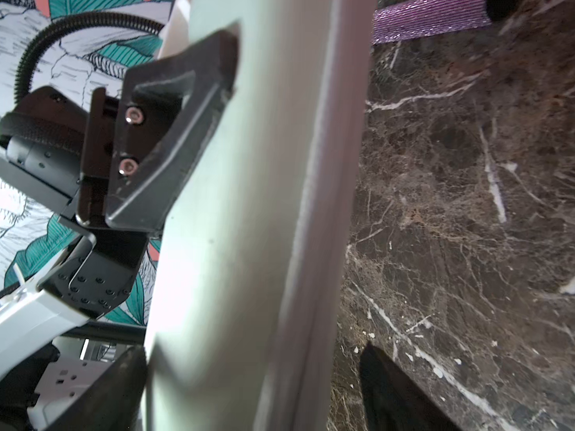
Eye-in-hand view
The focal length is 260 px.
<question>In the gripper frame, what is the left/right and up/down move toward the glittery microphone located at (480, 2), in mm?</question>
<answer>Move 193 mm right and 132 mm up.</answer>
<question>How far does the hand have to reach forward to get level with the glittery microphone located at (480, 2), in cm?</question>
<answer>About 21.8 cm.</answer>
